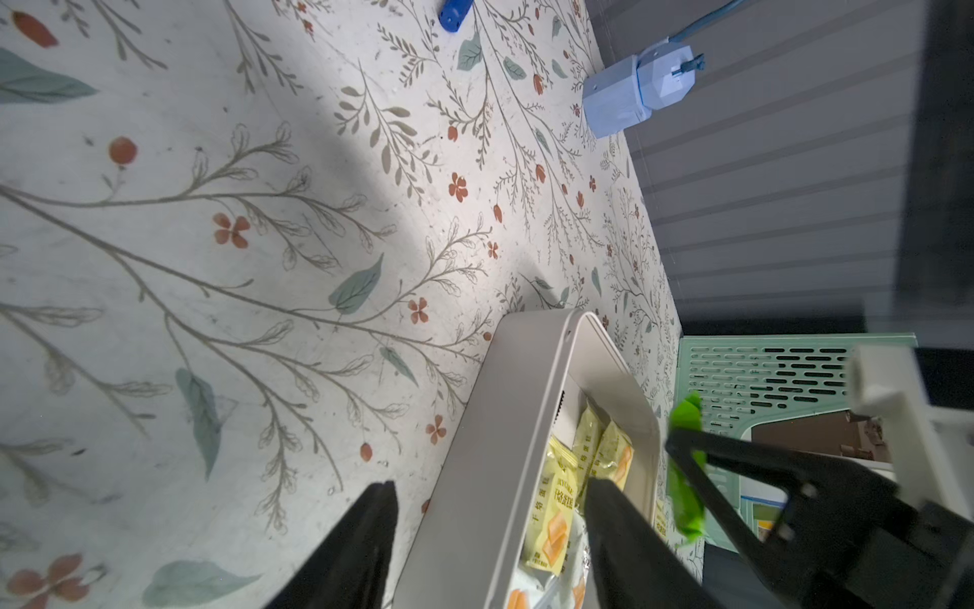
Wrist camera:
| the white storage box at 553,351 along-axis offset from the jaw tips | 100 mm |
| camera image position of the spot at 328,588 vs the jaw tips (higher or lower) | lower |
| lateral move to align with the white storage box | right by 39 mm |
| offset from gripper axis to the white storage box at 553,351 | right by 39 mm, down by 22 mm |
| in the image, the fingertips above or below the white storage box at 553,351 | below |
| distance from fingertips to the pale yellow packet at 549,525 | 172 mm |
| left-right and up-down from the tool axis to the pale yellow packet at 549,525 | right by 44 mm, down by 144 mm |
